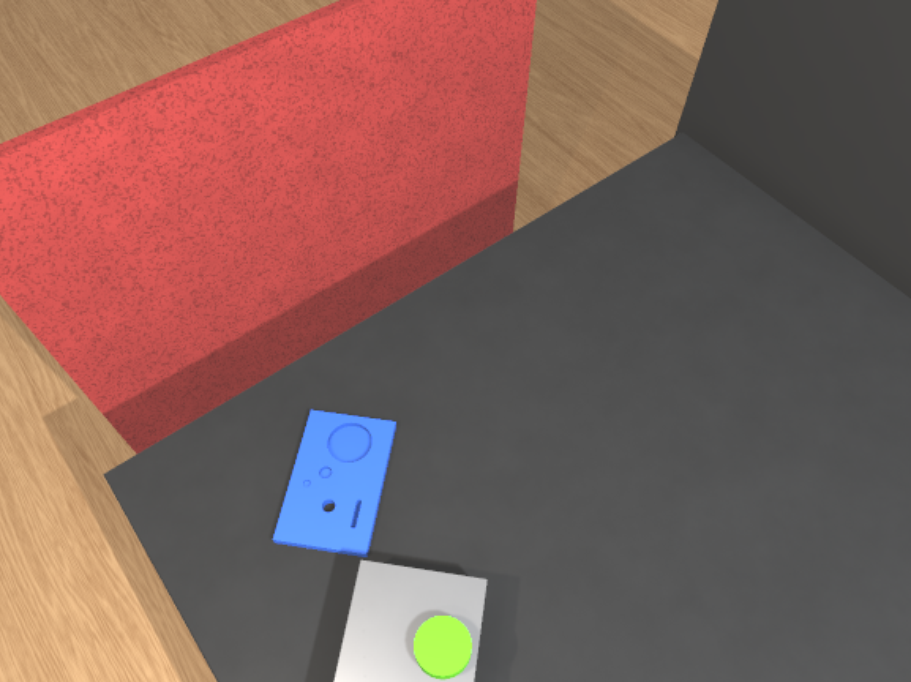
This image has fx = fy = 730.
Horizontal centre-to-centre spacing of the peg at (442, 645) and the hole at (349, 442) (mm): 245 mm
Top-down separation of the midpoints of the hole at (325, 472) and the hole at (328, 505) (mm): 38 mm
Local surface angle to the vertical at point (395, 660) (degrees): 90°
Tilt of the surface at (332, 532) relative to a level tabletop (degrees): 0°
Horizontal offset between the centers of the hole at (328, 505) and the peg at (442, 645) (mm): 191 mm
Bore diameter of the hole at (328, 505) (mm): 14 mm
